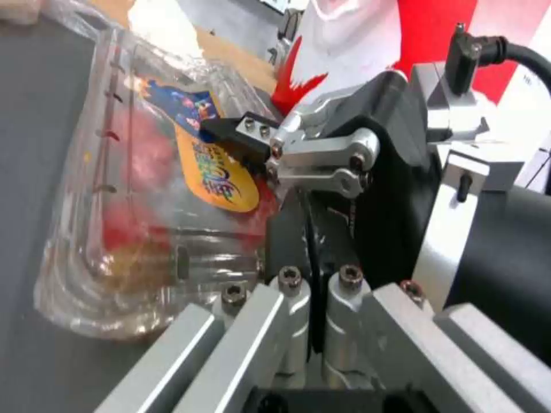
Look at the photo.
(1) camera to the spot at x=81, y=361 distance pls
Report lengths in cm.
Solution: About 9.9 cm from the camera.
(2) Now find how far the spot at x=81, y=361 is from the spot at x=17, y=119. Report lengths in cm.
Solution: Roughly 13.4 cm in a straight line.
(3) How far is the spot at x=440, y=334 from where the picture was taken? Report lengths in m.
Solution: About 0.069 m.
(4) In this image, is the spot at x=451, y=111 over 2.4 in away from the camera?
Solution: yes
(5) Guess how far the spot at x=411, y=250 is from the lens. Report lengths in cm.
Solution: Roughly 11.3 cm from the viewpoint.
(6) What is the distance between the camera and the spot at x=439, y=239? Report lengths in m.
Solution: That's 0.106 m.
